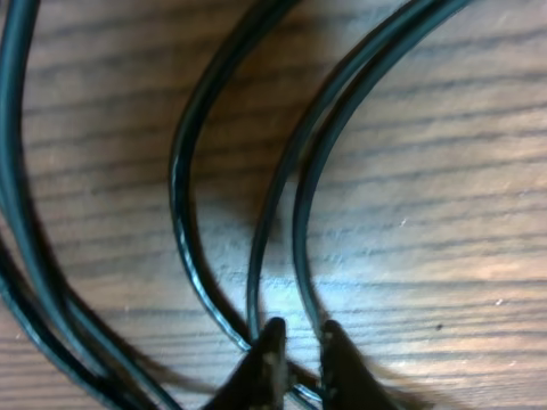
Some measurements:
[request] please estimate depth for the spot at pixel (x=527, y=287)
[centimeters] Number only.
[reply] 10.9
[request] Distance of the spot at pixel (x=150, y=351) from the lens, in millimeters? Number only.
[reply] 120
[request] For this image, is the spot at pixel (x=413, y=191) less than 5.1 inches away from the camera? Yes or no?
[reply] Yes.
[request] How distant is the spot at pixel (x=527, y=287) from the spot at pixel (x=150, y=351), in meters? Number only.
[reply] 0.121
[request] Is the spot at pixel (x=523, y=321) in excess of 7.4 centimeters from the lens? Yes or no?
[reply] Yes.
